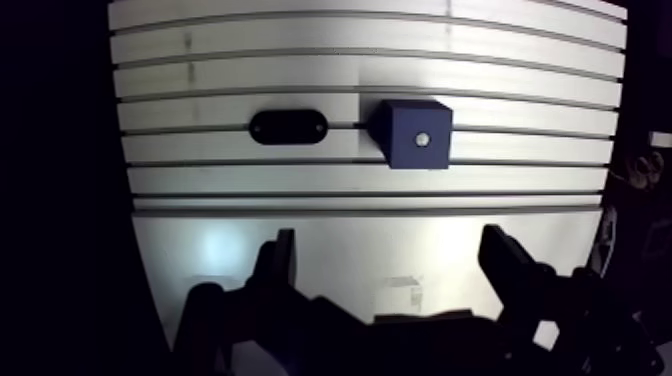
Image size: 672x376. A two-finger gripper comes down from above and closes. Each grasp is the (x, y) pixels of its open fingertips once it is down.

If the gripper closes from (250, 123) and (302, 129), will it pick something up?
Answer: No

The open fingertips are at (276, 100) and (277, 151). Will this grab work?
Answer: Yes

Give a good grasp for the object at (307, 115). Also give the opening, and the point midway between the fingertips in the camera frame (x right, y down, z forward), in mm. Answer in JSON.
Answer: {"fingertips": [[287, 102], [289, 148]], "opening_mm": 63, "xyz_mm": [-44, -88, 506]}

